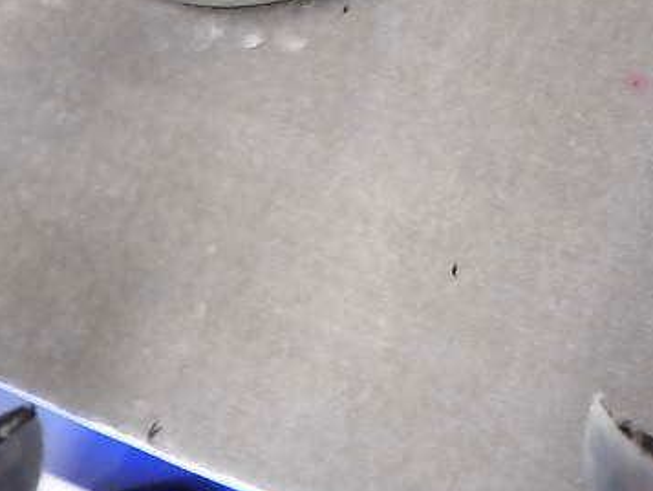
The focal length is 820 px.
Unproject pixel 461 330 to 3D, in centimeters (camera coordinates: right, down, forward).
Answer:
(6.2, 3.9, 37.9)

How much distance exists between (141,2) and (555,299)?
28.5cm

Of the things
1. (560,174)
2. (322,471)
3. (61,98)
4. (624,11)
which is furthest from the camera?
(61,98)

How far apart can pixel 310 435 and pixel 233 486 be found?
0.041 m

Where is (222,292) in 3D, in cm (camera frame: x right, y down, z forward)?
(-5.1, 2.3, 40.4)

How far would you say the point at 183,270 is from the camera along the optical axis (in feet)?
1.351

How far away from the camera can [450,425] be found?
36.4 centimetres

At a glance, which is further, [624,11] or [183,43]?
[183,43]

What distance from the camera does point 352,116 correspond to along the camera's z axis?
430 mm

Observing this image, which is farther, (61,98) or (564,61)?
(61,98)

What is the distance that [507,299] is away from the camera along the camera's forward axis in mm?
381

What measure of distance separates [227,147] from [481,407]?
0.611 feet

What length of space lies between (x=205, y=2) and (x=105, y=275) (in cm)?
15.5

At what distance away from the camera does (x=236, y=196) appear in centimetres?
42.2

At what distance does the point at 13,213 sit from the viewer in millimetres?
438

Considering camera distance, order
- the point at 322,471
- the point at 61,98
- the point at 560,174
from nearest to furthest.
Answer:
the point at 322,471
the point at 560,174
the point at 61,98

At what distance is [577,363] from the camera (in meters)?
0.365

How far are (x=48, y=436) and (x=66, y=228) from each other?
10.7 centimetres

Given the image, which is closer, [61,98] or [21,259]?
[21,259]

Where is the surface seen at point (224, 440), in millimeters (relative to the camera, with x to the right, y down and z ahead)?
(-47, 90, 376)

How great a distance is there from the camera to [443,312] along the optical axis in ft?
1.258

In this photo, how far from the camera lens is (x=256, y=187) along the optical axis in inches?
16.63
